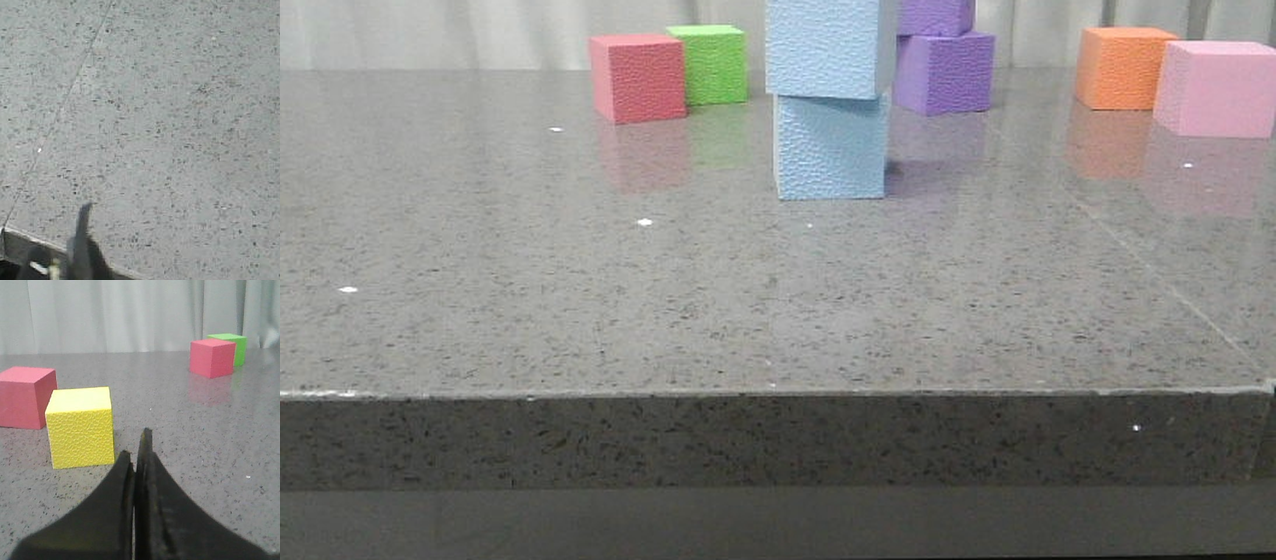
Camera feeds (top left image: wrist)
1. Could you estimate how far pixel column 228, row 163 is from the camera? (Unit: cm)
Around 38.2 cm.
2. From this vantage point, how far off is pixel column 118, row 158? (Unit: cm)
Depth: 37.2 cm.
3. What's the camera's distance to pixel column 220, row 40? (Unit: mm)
Somewhere near 444 mm.
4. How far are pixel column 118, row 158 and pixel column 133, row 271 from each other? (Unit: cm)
About 7.3 cm apart.
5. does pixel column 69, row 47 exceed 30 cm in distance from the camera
Yes
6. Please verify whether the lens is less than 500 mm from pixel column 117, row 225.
Yes
